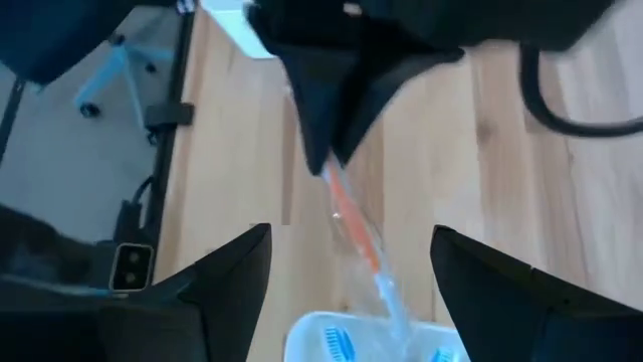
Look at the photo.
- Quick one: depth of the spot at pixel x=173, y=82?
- 388 mm
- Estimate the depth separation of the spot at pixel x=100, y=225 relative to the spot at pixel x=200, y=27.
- 921 mm
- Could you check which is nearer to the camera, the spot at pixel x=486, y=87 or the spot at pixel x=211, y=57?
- the spot at pixel x=486, y=87
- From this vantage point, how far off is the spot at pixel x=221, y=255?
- 79 mm
